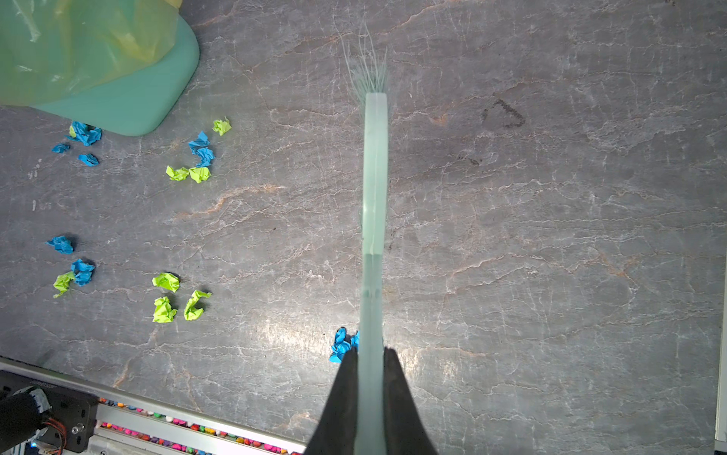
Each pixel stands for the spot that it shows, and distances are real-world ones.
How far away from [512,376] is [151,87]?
1.838ft

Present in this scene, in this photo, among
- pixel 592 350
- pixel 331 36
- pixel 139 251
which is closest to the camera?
pixel 592 350

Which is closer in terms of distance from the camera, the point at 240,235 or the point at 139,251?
the point at 240,235

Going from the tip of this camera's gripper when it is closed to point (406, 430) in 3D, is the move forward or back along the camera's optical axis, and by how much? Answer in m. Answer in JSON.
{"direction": "back", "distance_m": 0.034}

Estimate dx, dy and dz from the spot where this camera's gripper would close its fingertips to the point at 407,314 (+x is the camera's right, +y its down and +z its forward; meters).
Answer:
(0.049, 0.058, 0.217)

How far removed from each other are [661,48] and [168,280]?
2.215 feet

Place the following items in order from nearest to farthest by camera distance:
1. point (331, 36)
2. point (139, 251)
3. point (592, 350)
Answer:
point (592, 350) < point (331, 36) < point (139, 251)

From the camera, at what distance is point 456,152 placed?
315 millimetres

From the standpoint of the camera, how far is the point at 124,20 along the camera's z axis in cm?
26.8

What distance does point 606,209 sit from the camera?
286 millimetres

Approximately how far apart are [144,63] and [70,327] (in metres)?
0.388

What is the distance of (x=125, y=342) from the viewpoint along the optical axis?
1.216 feet

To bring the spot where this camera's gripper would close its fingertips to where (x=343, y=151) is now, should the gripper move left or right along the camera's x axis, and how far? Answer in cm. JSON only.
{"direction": "left", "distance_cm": 3.1}

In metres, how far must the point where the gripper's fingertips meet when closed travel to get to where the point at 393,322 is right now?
0.232

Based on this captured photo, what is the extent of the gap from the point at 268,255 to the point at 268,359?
0.127 metres

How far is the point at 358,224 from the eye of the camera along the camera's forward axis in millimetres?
327

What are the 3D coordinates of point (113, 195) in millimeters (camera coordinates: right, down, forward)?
(-391, -34, 390)

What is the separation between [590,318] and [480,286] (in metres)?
0.119

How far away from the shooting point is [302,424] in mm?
323

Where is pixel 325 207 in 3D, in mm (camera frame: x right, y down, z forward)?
(-56, -14, 336)

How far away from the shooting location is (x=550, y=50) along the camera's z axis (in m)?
0.305

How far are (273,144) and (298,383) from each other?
298mm

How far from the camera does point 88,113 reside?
30.7 cm

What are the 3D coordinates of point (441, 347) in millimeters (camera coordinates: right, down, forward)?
(87, 143, 303)

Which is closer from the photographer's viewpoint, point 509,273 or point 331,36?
point 509,273

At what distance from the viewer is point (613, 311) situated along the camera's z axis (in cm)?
27.9
